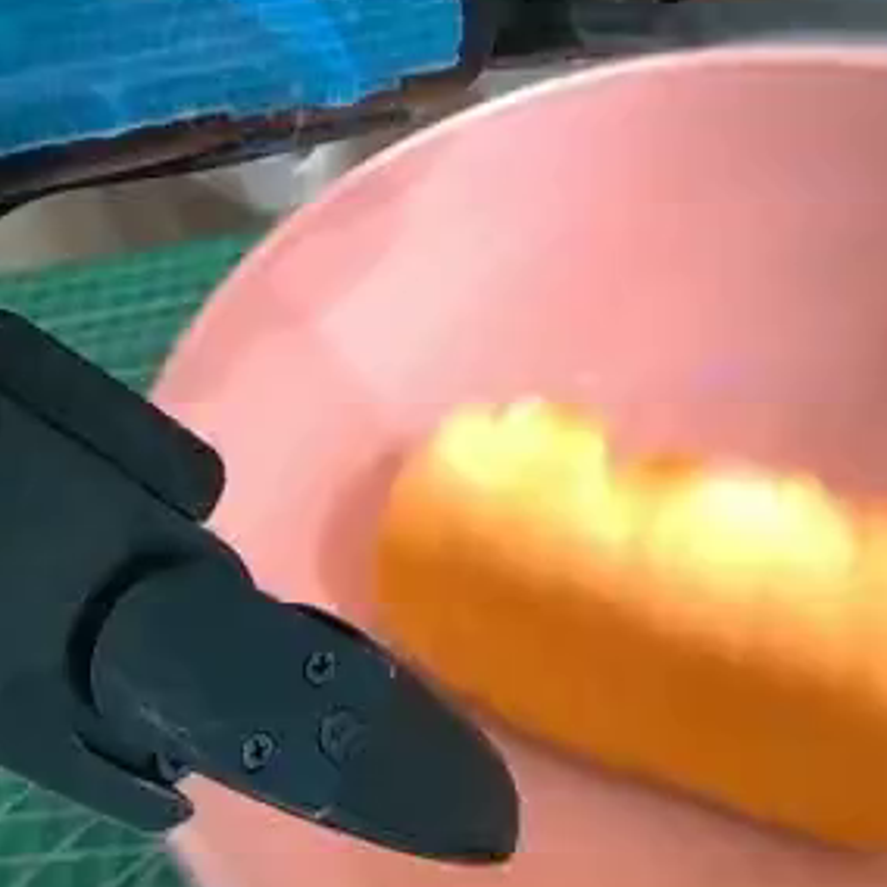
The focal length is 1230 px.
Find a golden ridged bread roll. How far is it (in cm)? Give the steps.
Location: (741, 638)
Endpoints: (630, 773), (710, 465)
Size in the image = sqrt((710 - 630)^2 + (773 - 465)^2) = 318 px
Actual size ≈ 5.8 cm
Distance from the camera = focal length * actual size / size in the image = 1230 * 5.8 / 318 = 22.4 cm
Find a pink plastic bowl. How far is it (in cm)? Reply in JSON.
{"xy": [872, 270], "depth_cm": 25.8}
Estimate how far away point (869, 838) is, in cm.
20.2
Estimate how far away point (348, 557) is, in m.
0.25
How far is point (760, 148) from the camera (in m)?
0.26
